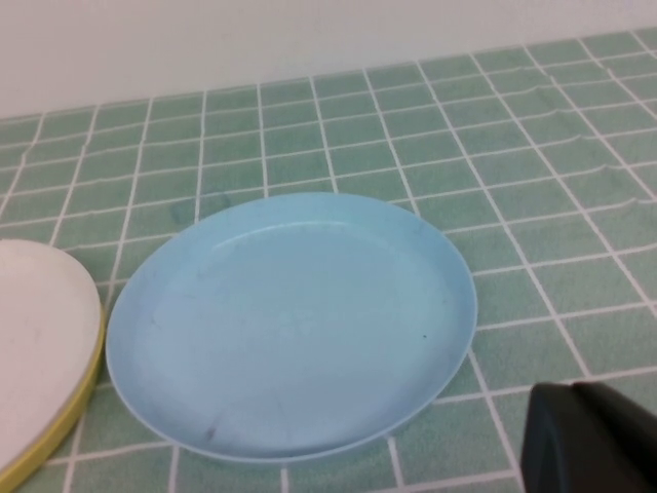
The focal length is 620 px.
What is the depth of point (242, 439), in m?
0.286
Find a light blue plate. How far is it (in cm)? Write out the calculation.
Position in the image: (293, 325)
Edges: (107, 358), (475, 297)
Size in the image = √((475 − 107)² + (358 − 297)²) = 373 px
True size ≈ 19.0 cm
Depth = focal length × true size / size in the image = 620 × 19.0 / 373 = 31.6 cm
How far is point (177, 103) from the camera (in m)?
0.523
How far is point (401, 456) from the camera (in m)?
0.275
